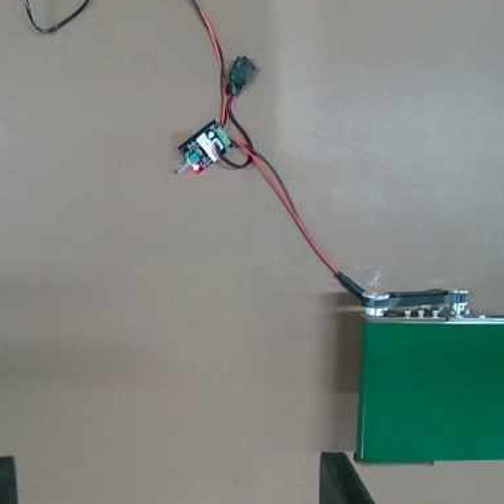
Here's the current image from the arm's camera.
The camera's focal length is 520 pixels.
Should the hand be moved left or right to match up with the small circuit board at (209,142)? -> Right, judging by the image.
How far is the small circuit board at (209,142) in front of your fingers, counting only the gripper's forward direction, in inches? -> Around 15.4 in forward.
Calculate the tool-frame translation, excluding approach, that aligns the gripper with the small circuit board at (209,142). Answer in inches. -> Move the gripper 0.6 in right and 6.4 in up.
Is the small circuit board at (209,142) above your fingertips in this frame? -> Yes.
